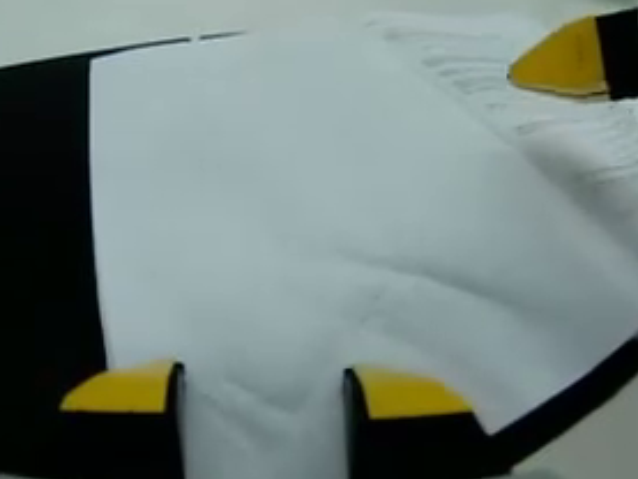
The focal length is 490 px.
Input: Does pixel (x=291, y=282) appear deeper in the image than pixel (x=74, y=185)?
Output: No.
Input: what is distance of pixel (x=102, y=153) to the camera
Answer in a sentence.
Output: It's roughly 0.203 m from the lens.
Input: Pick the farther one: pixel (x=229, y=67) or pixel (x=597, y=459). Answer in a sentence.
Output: My answer is pixel (x=229, y=67).
